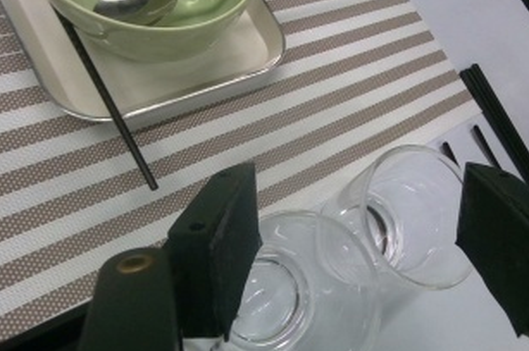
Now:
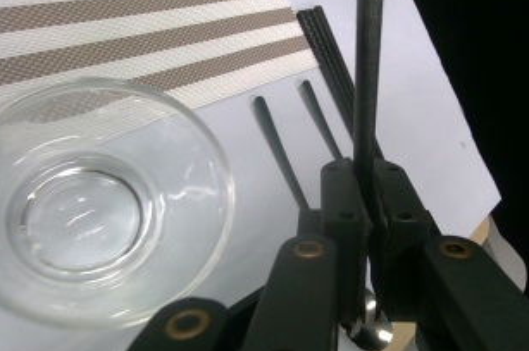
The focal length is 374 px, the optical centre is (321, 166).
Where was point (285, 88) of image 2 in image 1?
[460, 133]
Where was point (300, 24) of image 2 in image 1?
[463, 81]
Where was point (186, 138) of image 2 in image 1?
[402, 177]
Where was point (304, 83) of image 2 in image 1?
[474, 127]
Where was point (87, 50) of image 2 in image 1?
[339, 124]
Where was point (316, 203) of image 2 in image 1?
hidden
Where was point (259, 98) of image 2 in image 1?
[444, 143]
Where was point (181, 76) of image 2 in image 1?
[392, 133]
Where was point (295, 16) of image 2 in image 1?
[458, 75]
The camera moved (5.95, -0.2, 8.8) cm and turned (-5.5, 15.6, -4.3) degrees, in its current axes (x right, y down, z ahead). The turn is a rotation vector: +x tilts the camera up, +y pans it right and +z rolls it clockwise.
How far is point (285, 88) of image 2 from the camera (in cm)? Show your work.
Same point in image 1: (460, 133)
Lens distortion: small
Without the rotation = (460, 133) rotated by (5.5, -15.6, 4.3) degrees = (357, 106)
Shift in x = 357 − 285 = 72 px
Pixels from centre = 357 − 321 = 36 px
Depth = (focal length × move right − pixels from centre × move ahead) ÷ shift = (374 × 5.95 − 36 × 8.8) ÷ 72 = (2225.3 − 316.8) ÷ 72 = 1908.5 ÷ 72 = 26.5 cm
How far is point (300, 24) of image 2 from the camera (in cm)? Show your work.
Same point in image 1: (463, 81)
Lens distortion: small
Without the rotation = (463, 81) rotated by (5.5, -15.6, 4.3) degrees = (364, 56)
Shift in x = 364 − 300 = 64 px
Pixels from centre = 364 − 321 = 43 px
Depth = (focal length × move right − pixels from centre × move ahead) ÷ shift = (374 × 5.95 − 43 × 8.8) ÷ 64 = (2225.3 − 378.4) ÷ 64 = 1846.9 ÷ 64 = 28.9 cm
